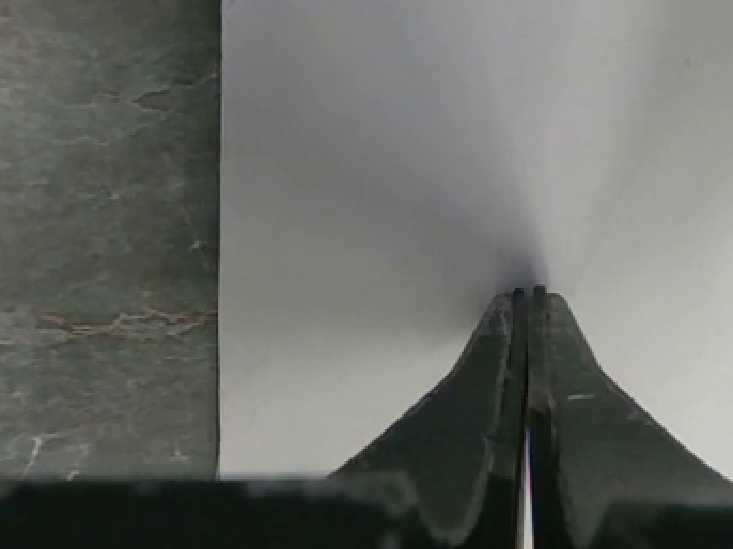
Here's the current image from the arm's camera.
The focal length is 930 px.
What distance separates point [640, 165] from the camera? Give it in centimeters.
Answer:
13.6 cm.
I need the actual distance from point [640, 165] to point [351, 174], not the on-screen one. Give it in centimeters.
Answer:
Close to 4.4 cm.
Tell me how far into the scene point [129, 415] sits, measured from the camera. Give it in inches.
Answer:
About 5.9 in.
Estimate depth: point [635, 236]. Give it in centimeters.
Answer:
It's roughly 14.4 cm from the lens.
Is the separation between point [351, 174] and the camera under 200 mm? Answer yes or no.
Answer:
yes
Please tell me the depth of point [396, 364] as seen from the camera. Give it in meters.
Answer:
That's 0.152 m.
